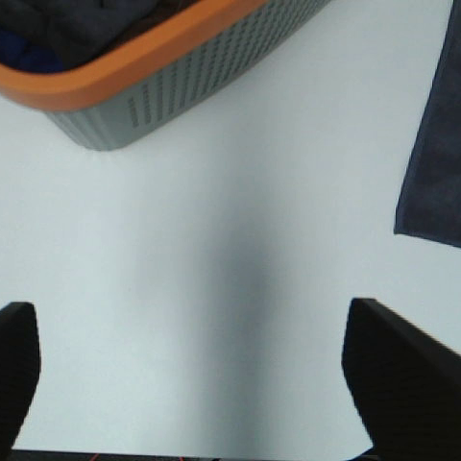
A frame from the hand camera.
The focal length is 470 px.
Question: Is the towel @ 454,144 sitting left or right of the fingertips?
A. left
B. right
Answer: B

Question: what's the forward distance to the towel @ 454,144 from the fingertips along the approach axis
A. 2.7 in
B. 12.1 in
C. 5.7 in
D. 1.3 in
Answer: B

